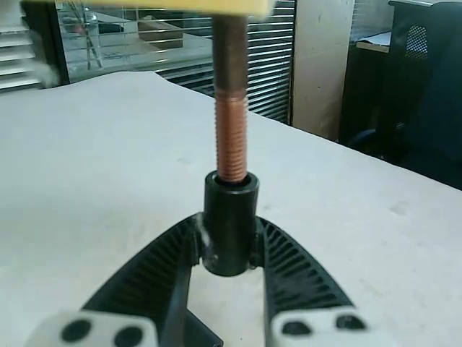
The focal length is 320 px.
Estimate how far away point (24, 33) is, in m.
0.677
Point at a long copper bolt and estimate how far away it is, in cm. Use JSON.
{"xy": [229, 28], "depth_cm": 9.5}
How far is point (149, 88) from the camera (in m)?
0.678
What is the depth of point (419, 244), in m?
0.308
